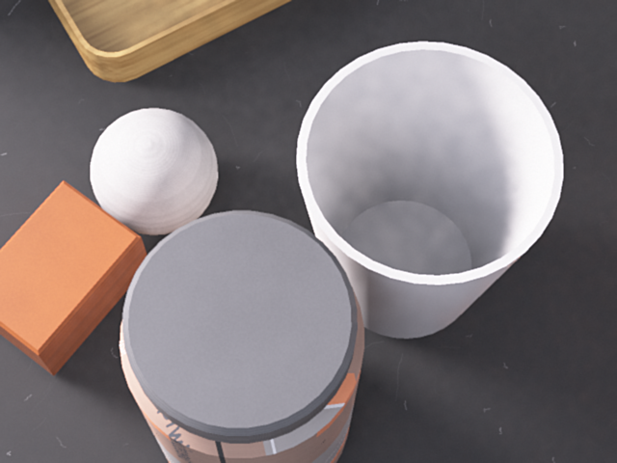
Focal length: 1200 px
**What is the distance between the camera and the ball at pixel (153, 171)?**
It's about 47.0 centimetres away.

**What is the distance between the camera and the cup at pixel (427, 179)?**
It's about 49.9 centimetres away.

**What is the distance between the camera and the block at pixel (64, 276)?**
It's about 47.1 centimetres away.

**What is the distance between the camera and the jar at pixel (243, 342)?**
It's about 35.9 centimetres away.

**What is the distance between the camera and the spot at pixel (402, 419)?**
It's about 48.6 centimetres away.

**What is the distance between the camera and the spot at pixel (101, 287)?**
It's about 47.5 centimetres away.

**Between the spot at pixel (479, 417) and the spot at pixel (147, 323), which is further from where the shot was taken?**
The spot at pixel (479, 417) is deeper.

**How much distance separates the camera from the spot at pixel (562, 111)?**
Approximately 53.8 centimetres.

